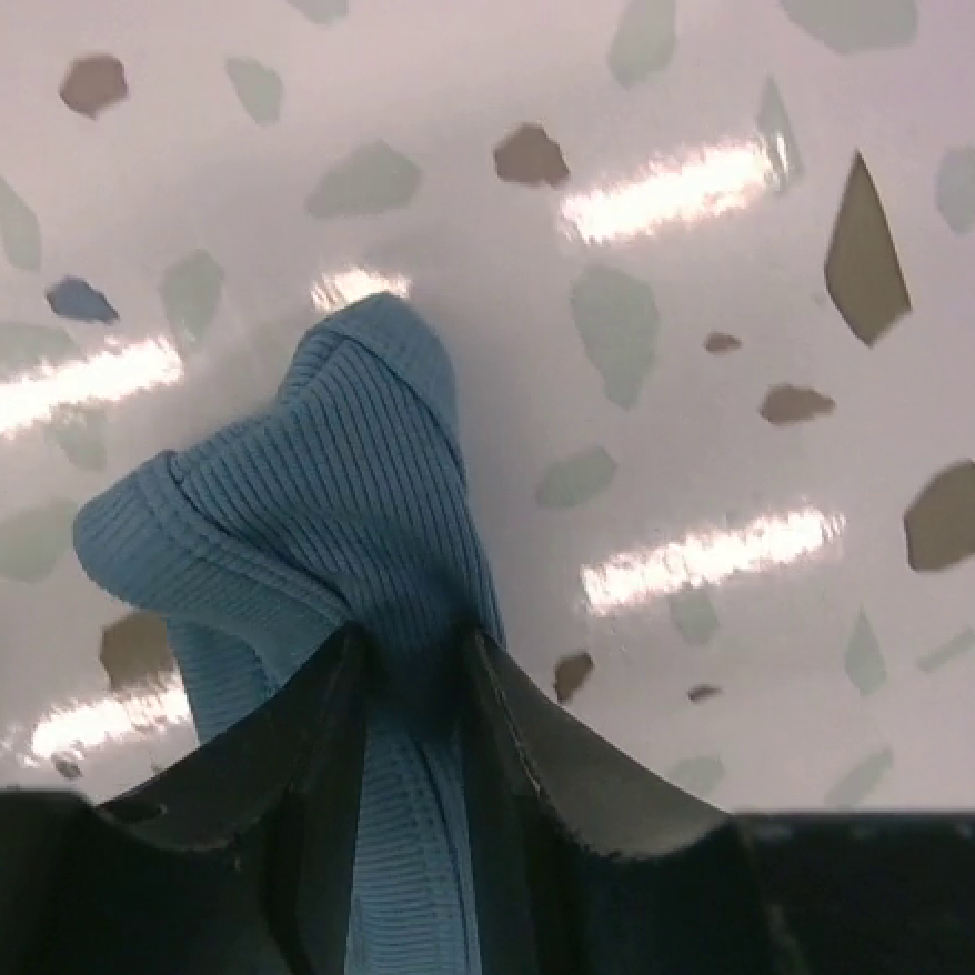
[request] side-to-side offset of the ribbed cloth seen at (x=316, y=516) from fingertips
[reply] Left 1.3 centimeters.
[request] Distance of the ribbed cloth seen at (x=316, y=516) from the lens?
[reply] About 13.2 centimeters.
